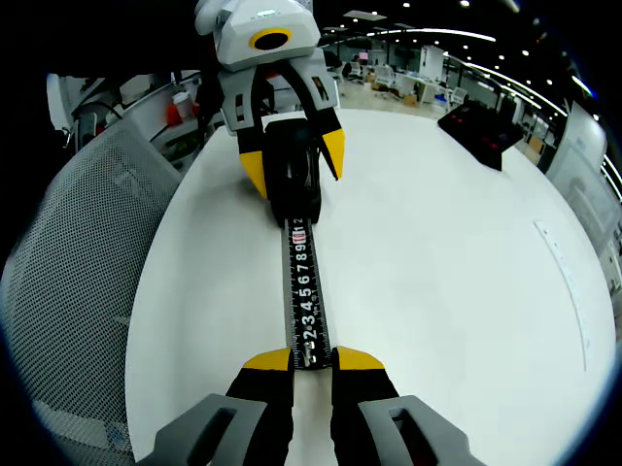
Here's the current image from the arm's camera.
estimated width of the tape measure at x=309, y=340: 2.5 cm
the tape measure at x=309, y=340 z-depth: 11.7 cm
